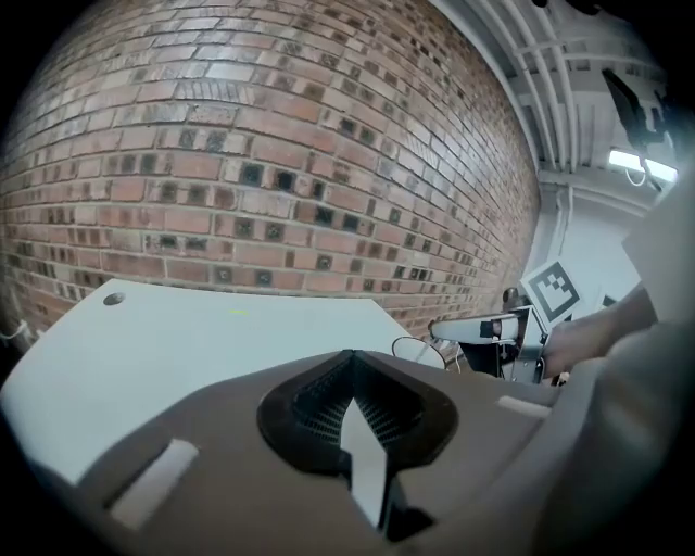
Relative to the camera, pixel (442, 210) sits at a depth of 574 millimeters.
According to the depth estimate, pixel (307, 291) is 458 millimeters from the camera.
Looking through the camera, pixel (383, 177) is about 427 millimeters away.
